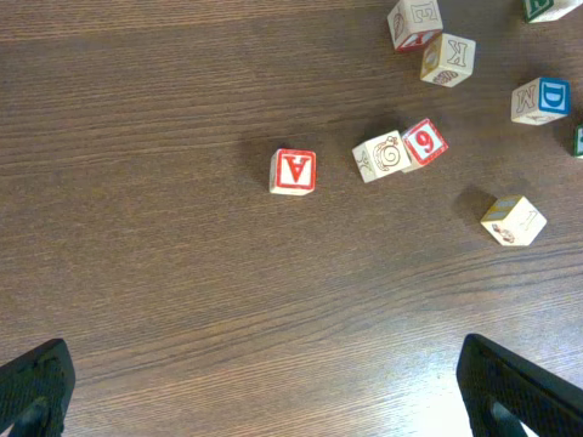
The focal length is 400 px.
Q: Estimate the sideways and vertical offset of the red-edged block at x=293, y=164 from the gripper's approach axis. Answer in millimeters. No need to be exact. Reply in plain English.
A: It's 19mm right and 20mm down.
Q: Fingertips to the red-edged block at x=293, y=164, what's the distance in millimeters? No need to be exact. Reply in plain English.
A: My estimate: 213mm.
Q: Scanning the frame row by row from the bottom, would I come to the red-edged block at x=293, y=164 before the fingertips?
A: No.
